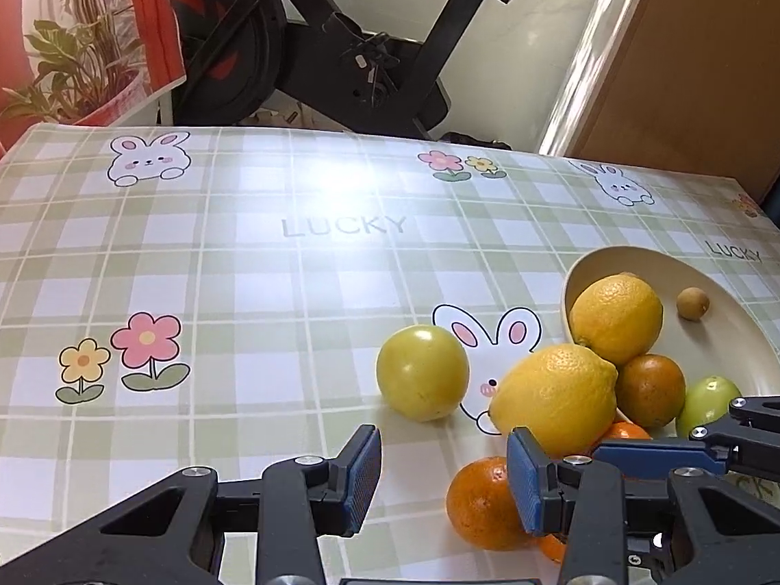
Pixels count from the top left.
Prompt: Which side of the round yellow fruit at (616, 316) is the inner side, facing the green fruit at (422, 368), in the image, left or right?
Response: Left.

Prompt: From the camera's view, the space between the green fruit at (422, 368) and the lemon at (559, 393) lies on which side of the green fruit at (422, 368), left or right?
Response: Right.

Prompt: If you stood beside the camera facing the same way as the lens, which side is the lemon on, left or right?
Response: Right.

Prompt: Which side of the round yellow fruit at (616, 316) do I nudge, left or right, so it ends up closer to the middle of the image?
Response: Right.

